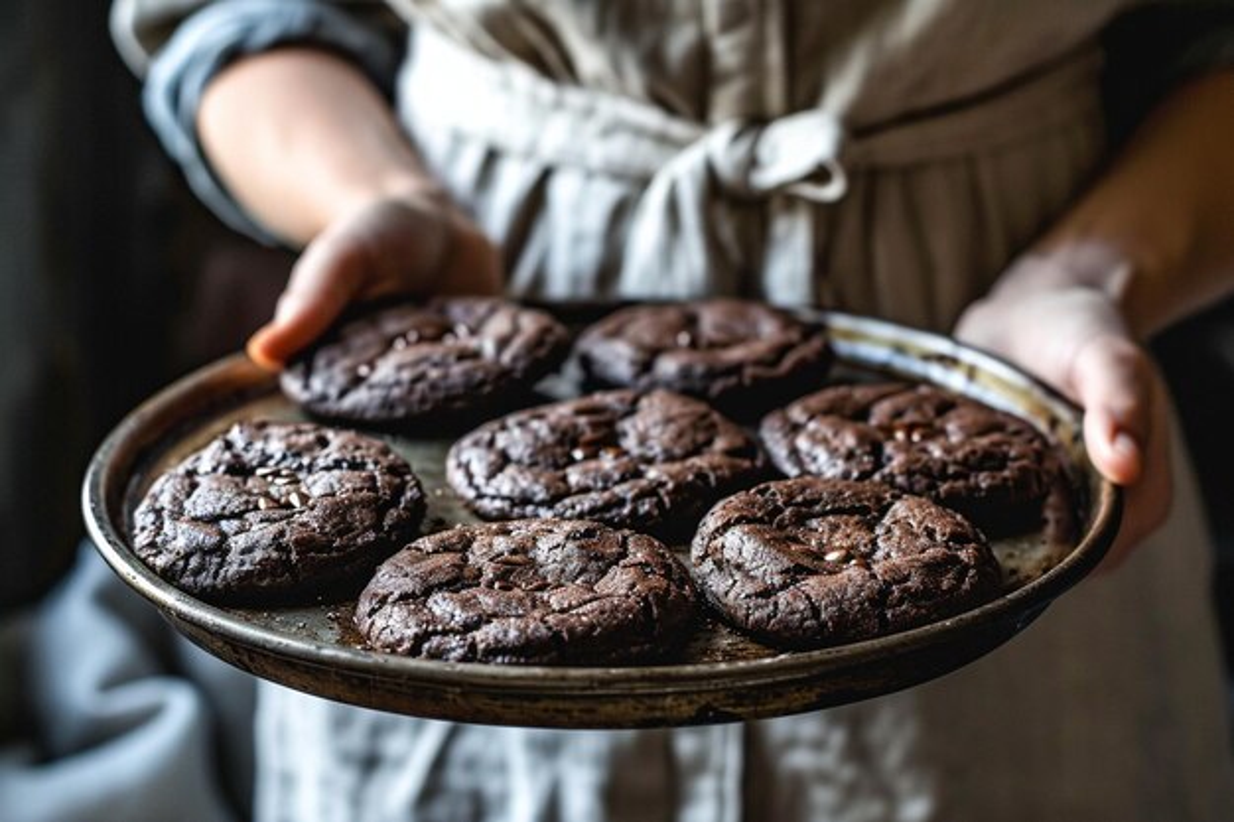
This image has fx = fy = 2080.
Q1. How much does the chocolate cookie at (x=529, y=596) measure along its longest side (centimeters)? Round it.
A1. 11

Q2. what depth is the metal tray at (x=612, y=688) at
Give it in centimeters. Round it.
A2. 60

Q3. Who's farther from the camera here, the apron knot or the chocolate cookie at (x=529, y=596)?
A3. apron knot

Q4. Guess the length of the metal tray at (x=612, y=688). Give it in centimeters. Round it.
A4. 30

